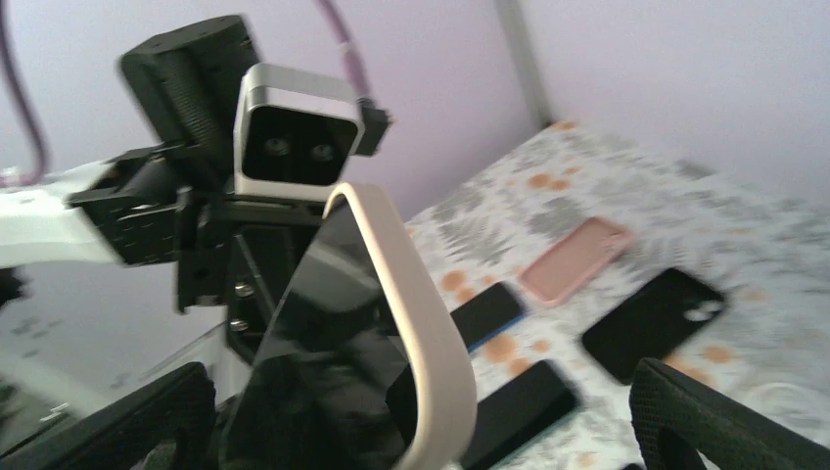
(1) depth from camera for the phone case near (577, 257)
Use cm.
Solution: 57.1cm.
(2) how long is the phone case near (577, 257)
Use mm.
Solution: 155mm.
